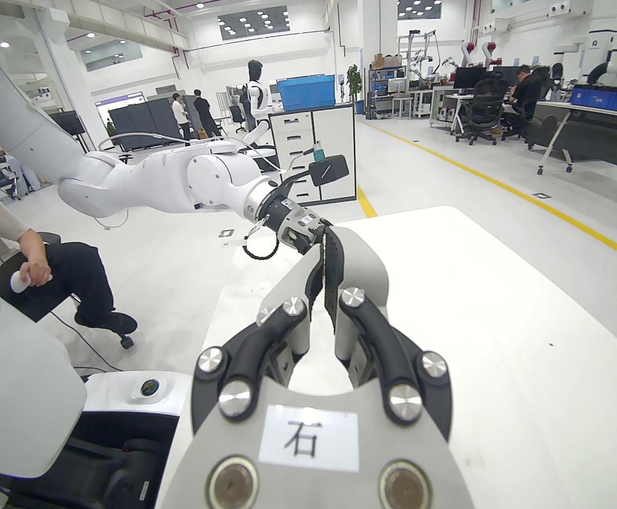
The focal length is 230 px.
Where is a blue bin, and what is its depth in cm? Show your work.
Position in the image: (307, 92)
Edge pixels: (281, 95), (334, 89)
Size in the image = √((334 − 281)² + (95 − 89)²) = 53 px
Physical size ≈ 48.8 cm
Distance from the camera = focal length × physical size ÷ size in the image = 230 × 48.8 ÷ 53 = 211.8 cm
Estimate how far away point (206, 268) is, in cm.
178.2
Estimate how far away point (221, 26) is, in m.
5.293
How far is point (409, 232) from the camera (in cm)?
54.5
